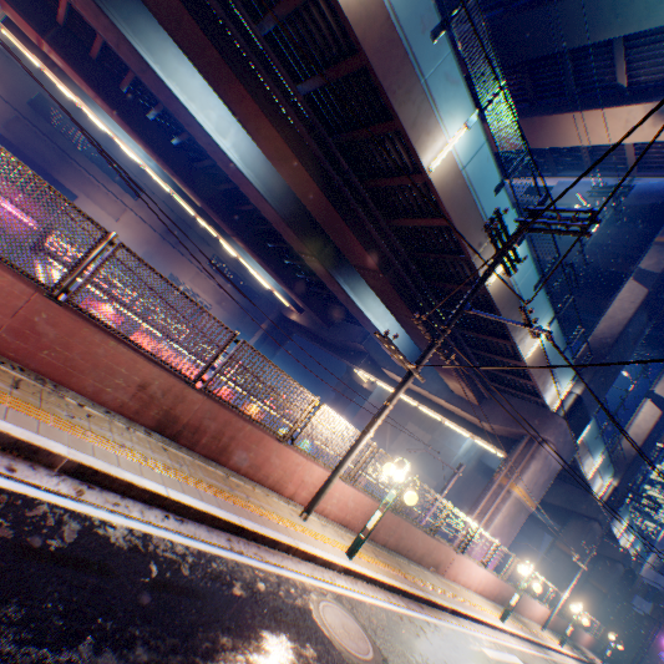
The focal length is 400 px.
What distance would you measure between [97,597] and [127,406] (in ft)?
12.3

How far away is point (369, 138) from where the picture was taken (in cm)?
1268

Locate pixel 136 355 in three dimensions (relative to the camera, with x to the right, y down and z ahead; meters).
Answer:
(-3.14, 0.40, 6.60)

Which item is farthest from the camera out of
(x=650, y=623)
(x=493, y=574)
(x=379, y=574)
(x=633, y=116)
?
(x=650, y=623)

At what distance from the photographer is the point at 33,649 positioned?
2.66 m

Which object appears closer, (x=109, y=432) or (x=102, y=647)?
(x=102, y=647)

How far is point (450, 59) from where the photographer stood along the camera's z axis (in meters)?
11.1

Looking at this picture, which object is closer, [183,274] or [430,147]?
[430,147]

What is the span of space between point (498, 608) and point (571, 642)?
634 inches

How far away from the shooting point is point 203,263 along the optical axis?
164 feet

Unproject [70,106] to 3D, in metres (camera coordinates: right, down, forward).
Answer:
(-24.54, -21.15, 39.82)

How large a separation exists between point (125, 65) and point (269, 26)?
1537cm

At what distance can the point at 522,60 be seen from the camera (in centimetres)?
2154

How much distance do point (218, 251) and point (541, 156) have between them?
36.6 meters

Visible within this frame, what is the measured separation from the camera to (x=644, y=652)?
3378cm

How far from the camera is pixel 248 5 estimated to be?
1132 cm

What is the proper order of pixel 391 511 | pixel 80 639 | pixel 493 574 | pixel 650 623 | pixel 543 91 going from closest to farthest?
pixel 80 639
pixel 391 511
pixel 493 574
pixel 543 91
pixel 650 623

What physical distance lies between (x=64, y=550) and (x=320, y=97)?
42.6 feet

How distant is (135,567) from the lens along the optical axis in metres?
4.03

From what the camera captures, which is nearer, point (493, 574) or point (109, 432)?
point (109, 432)

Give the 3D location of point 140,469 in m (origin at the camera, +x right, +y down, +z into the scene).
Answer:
(-2.62, 1.90, 5.53)

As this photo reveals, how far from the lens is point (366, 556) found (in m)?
9.49

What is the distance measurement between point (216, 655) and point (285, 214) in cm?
1776
